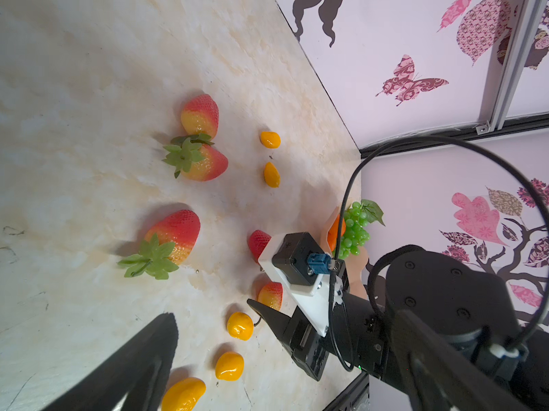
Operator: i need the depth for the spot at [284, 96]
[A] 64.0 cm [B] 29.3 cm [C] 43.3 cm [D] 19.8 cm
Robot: [C] 43.3 cm
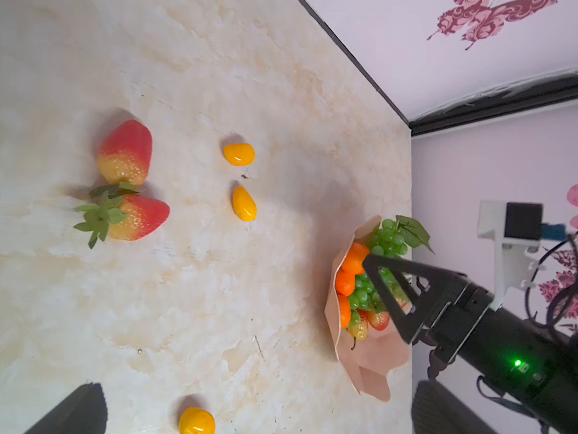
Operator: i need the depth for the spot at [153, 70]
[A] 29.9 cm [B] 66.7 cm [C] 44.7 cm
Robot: [A] 29.9 cm
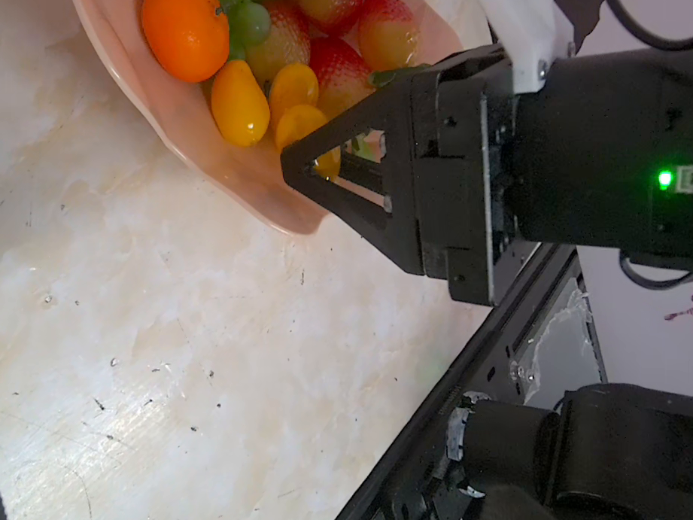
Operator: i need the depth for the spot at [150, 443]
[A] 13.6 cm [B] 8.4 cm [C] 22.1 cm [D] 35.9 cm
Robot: [C] 22.1 cm
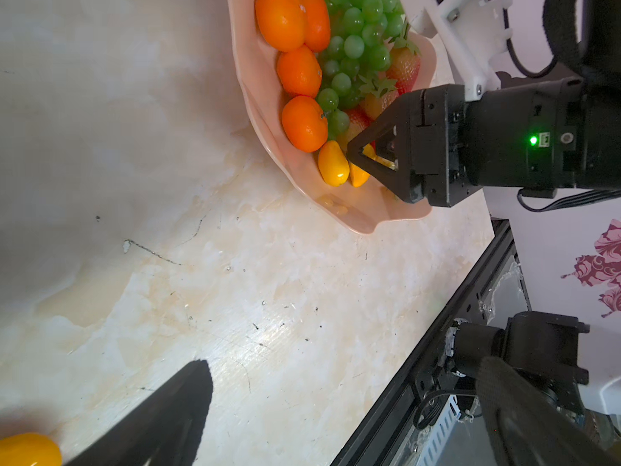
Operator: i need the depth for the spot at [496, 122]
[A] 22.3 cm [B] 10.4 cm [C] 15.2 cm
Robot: [C] 15.2 cm
